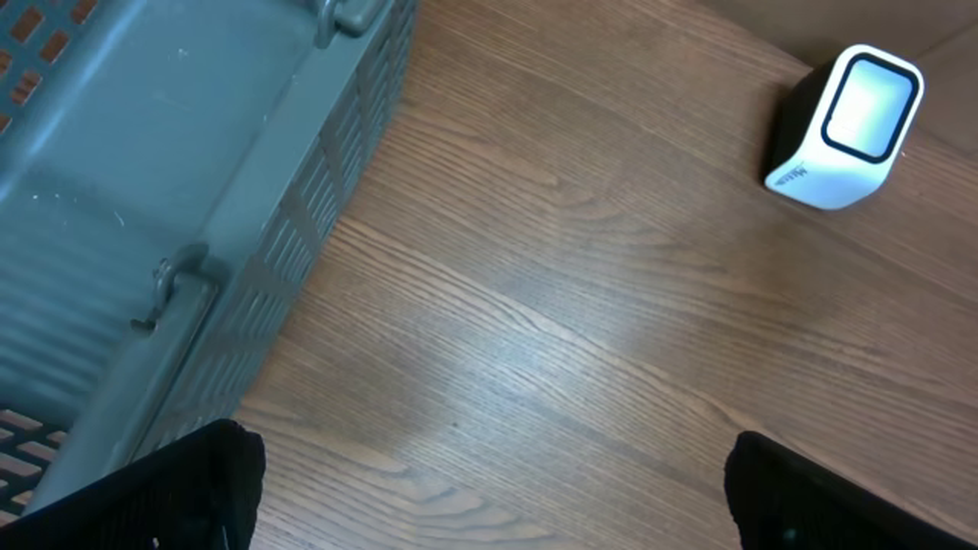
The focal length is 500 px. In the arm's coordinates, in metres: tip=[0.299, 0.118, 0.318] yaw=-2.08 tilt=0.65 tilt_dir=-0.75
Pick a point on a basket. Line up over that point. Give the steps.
Basket: at (194, 112)
Spot straight below the gripper: (417, 385)
Offset right in the picture ≈ -0.189 m
Offset up in the picture ≈ 0.218 m
Picture right, in the arm's axes = (cos(yaw), sin(yaw)) = (cos(-2.08), sin(-2.08)) = (-0.487, -0.873)
Picture up, in the arm's axes = (-sin(yaw), cos(yaw)) = (0.873, -0.487)
Move = offset right × picture right + offset up × picture up = -0.189 × (-0.487, -0.873) + 0.218 × (0.873, -0.487) = (0.282, 0.059) m
New position = tip + move = (0.299, 0.118) + (0.282, 0.059) = (0.581, 0.177) m
Distance to move = √(0.282² + 0.059²) = 0.288 m
Already lined up (within 0.02 m)? 0.288 ≥ 0.02, so no
